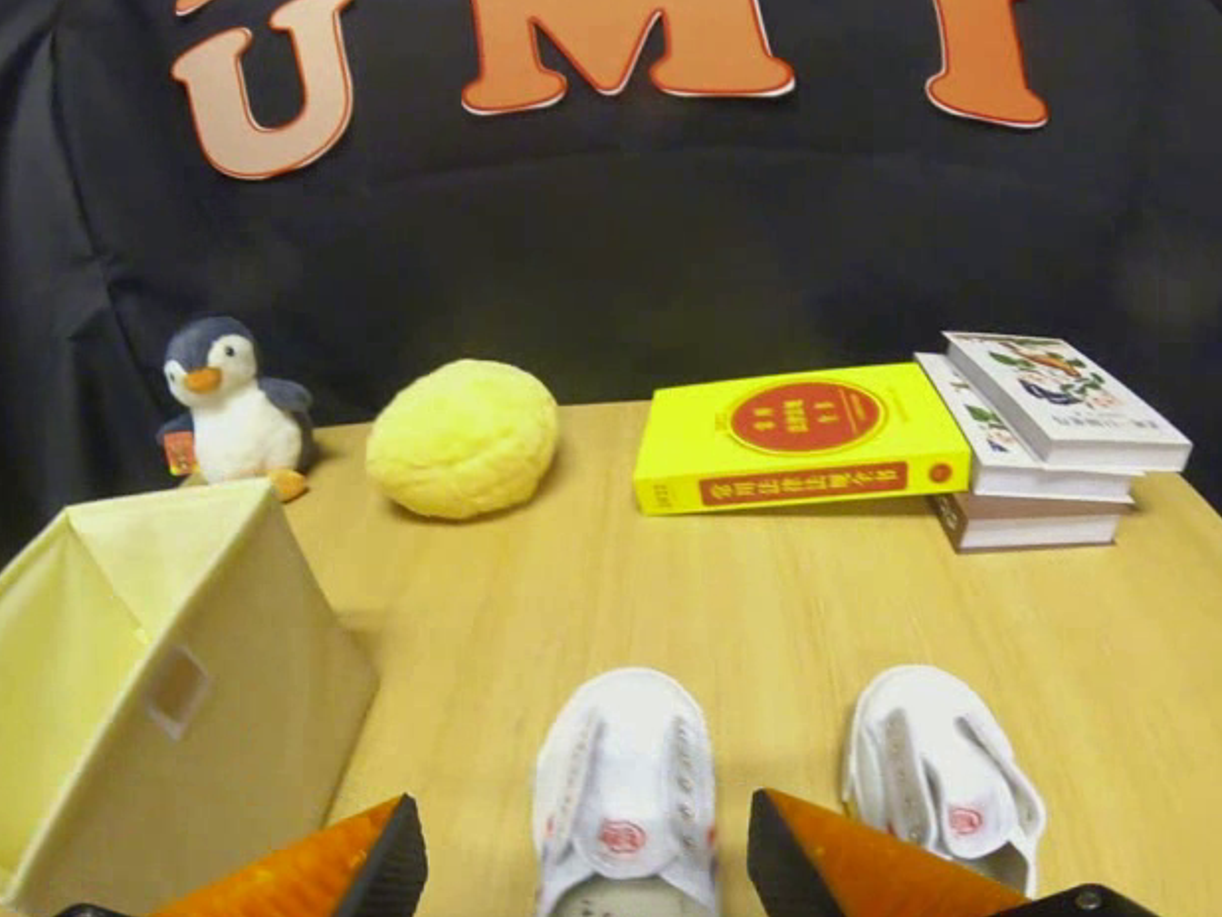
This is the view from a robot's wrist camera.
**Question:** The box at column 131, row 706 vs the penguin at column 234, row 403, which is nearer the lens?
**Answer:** The box, by the look of it.

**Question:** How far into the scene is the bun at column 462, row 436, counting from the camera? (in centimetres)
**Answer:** 51.0 centimeters.

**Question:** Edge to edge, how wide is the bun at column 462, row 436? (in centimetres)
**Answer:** Probably around 16.3 centimeters.

